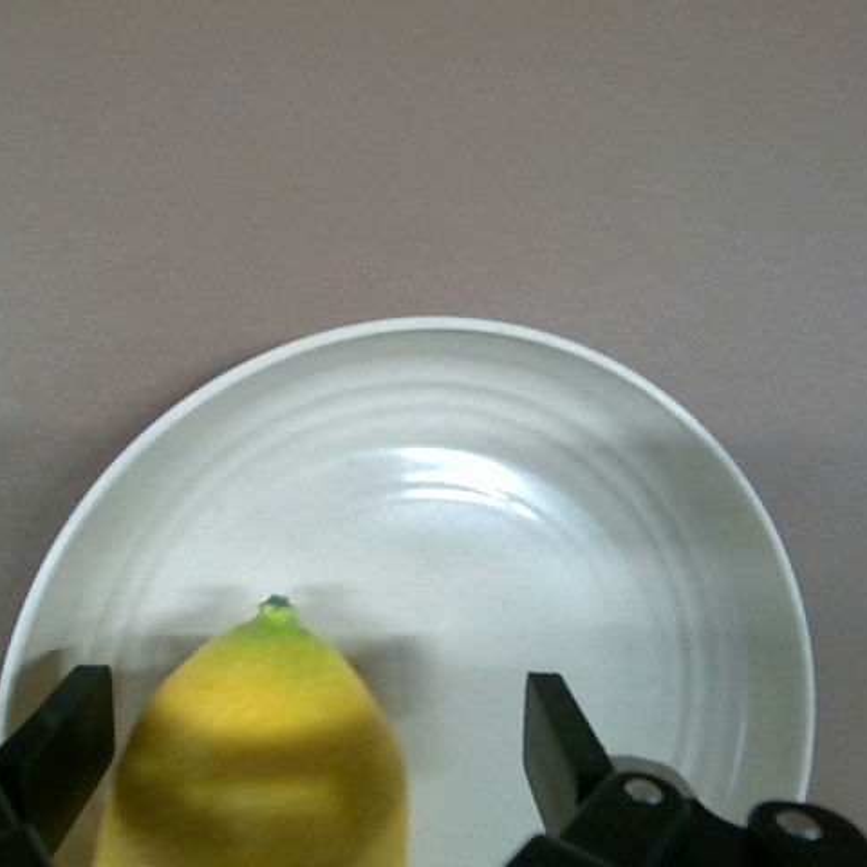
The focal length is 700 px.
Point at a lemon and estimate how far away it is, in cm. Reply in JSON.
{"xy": [262, 752], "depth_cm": 12.7}
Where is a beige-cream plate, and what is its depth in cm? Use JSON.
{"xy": [593, 542], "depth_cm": 18.2}
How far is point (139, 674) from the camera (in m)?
0.157
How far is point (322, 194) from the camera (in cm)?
17.7
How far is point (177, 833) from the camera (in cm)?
12.3
